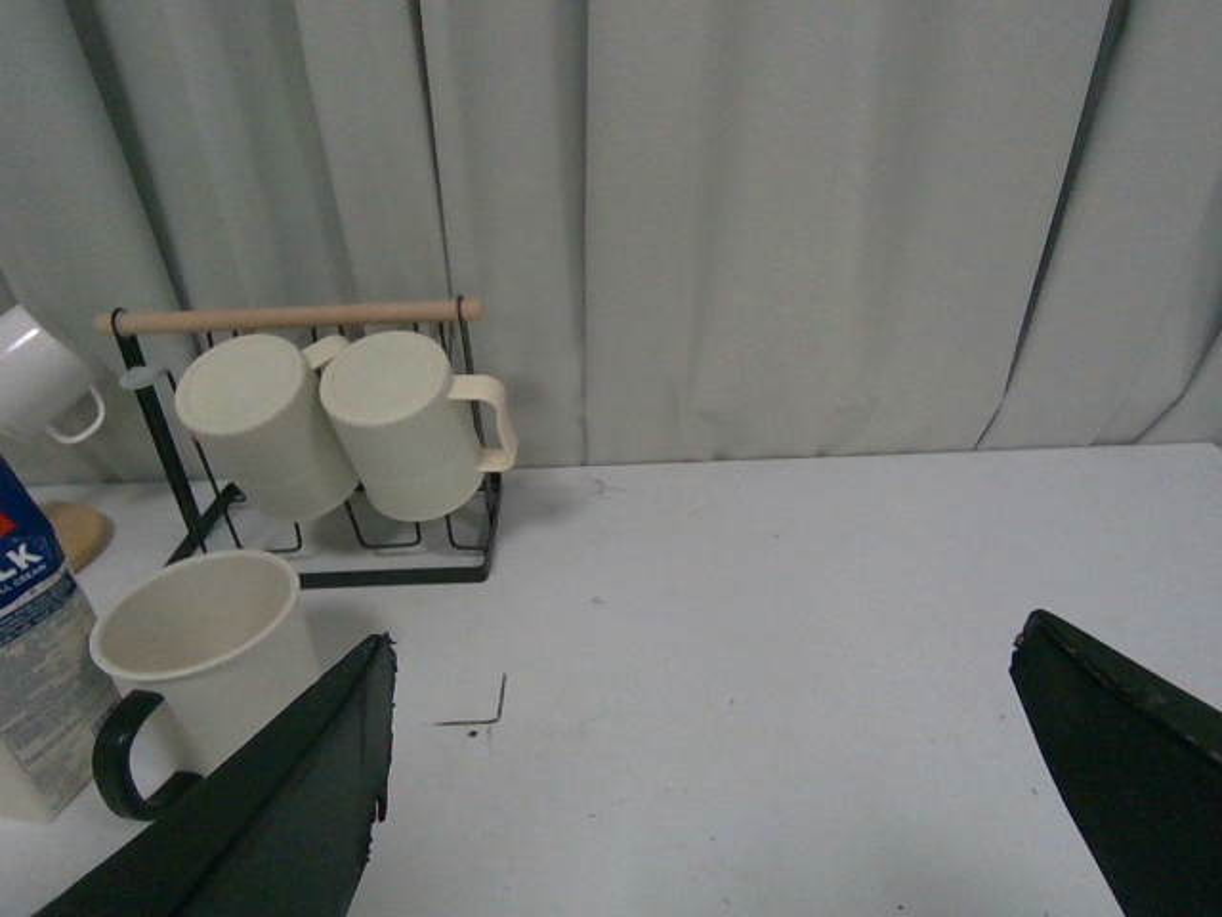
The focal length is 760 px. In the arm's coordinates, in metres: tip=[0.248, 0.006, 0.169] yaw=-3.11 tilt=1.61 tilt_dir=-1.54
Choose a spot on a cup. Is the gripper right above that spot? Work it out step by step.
Cup: at (205, 640)
Going straight down, the gripper lands: below the picture
Error right in the picture ≈ -0.235 m
Error up in the picture ≈ 0.240 m
Picture right, in the arm's axes = (cos(yaw), sin(yaw)) = (cos(-3.11), sin(-3.11)) = (-1.000, -0.032)
Picture up, in the arm's axes = (-sin(yaw), cos(yaw)) = (0.032, -1.000)
Move = error right * picture right + error up * picture up = -0.235 * (-1.000, -0.032) + 0.240 * (0.032, -1.000) = (0.243, -0.232) m
Target = tip + move = (0.248, 0.006) + (0.243, -0.232) = (0.491, -0.226) m
Distance to move = sqrt(0.243^2 + (-0.232)^2) = 0.336 m
Lined up (within 0.02 m)? 0.336 >= 0.02, so no
